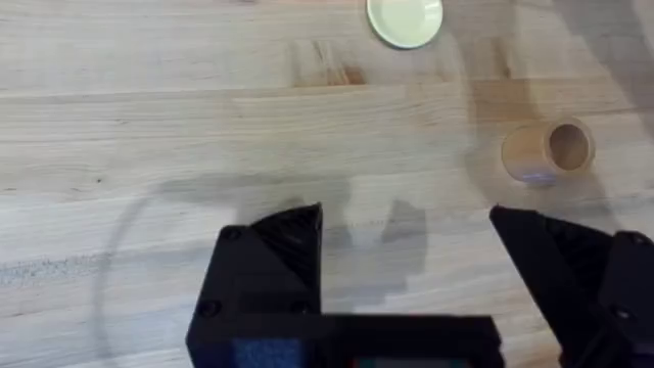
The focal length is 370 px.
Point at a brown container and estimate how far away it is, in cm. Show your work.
Pixel: (549, 153)
Edges: (541, 122), (552, 181)
Span in the image = sqrt((552 - 541)^2 + (181 - 122)^2) = 60 px
True span: about 5.8 cm
Depth = focal length * true span / span in the image = 370 * 5.8 / 60 = 35.8 cm
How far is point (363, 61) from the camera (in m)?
0.37
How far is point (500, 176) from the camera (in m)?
0.40
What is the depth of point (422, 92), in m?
0.38
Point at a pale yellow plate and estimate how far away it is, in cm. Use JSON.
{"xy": [406, 21], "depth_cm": 37.9}
